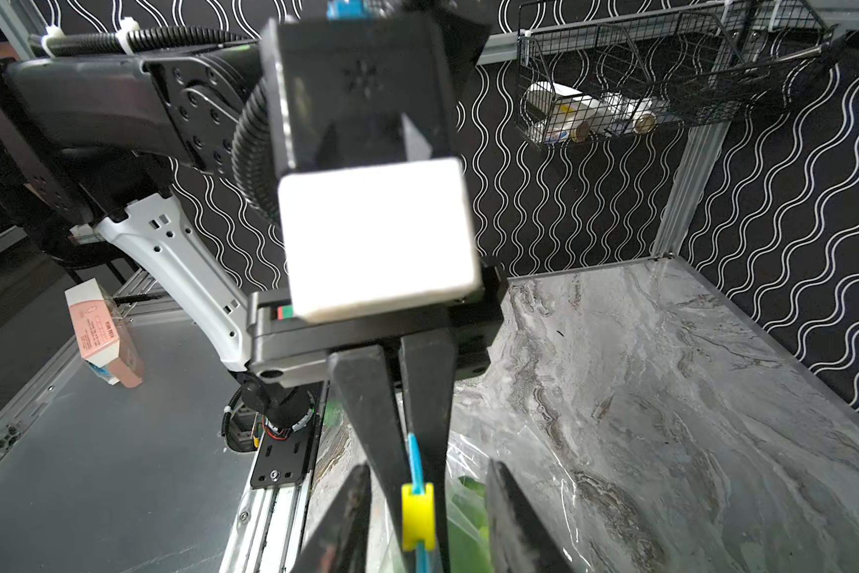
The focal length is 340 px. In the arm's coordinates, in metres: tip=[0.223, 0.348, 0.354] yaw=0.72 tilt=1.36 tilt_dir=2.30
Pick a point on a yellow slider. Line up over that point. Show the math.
Yellow slider: pixel (419, 514)
Going straight down, the gripper lands at: (433, 484)
Gap right in the image ≈ -0.004 m
Gap up in the image ≈ -0.006 m
Image right, in the arm's axes = (cos(yaw), sin(yaw)) = (cos(0.72), sin(0.72)) = (0.752, 0.659)
Image up, in the arm's axes = (-sin(yaw), cos(yaw)) = (-0.659, 0.752)
Move = gap right × image right + gap up × image up = -0.004 × (0.752, 0.659) + (-0.006) × (-0.659, 0.752) = (0.001, -0.007) m
Target = tip + move = (0.223, 0.348) + (0.001, -0.007) = (0.224, 0.341) m
Distance to move = √(0.001² + (-0.007)²) = 0.007 m
Lined up to begin with (within 0.02 m)? 0.007 < 0.02, so yes
